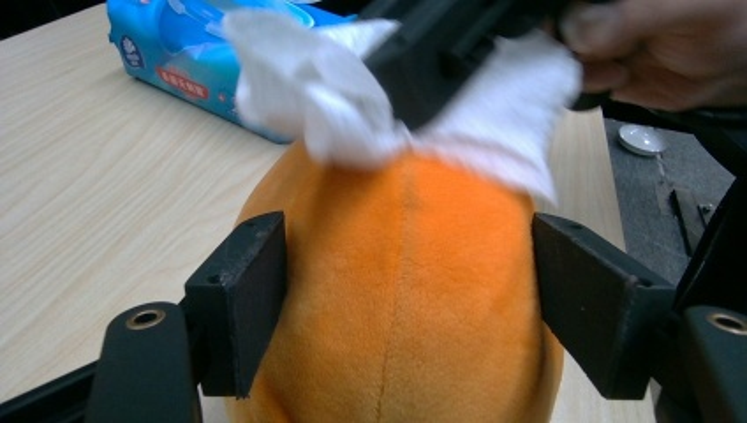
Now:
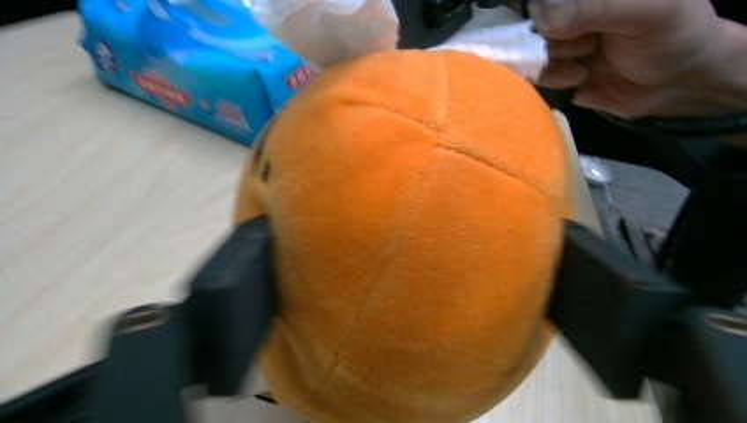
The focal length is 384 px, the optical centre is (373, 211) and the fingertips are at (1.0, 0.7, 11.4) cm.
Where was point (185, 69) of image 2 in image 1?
[203, 65]
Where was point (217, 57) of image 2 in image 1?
[231, 54]
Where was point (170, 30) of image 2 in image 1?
[188, 26]
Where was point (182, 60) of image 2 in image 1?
[199, 57]
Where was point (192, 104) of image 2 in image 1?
[211, 98]
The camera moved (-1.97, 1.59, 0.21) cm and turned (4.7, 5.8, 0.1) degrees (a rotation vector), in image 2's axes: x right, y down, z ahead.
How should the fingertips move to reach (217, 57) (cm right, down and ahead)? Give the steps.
Match in image 1: (231, 54)
Lens distortion: small
Corrected for the turn = (231, 54) rotated by (-4.7, -5.8, -0.1) degrees = (190, 84)
Disparity in x = 190 - 217 = -27 px
Pixels from centre = 190 - 373 = -183 px
Depth = (focal length * move right - pixels from centre * move ahead) / disparity = (384 * (-1.97) - (-183) * 0.21) / (-27) = (-756.48 - (-38.43)) / (-27) = -718.05 / (-27) = 26.6 cm
Right of the camera ~ -10.9 cm
Down from the camera ~ -10.8 cm
Offset = (right, down, depth) - fingertips = (-10.9, -10.8, 26.6) - (1.0, 0.7, 11.4) = (-11.9, -11.5, 15.2) cm
If I closed now, would that point be between the fingertips? no
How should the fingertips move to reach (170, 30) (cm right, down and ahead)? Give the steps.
Match in image 1: (188, 26)
Lens distortion: small
Corrected for the turn = (188, 26) rotated by (-4.7, -5.8, -0.1) degrees = (145, 55)
Disparity in x = 145 - 170 = -25 px
Pixels from centre = 145 - 373 = -228 px
Depth = (focal length * move right - pixels from centre * move ahead) / disparity = (384 * (-1.97) - (-228) * 0.21) / (-25) = (-756.48 - (-47.88)) / (-25) = -708.6 / (-25) = 28.3 cm
Right of the camera ~ -15.2 cm
Down from the camera ~ -13.5 cm
Offset = (right, down, depth) - fingertips = (-15.2, -13.5, 28.3) - (1.0, 0.7, 11.4) = (-16.2, -14.2, 16.9) cm
If I closed now, would that point be between the fingertips? no
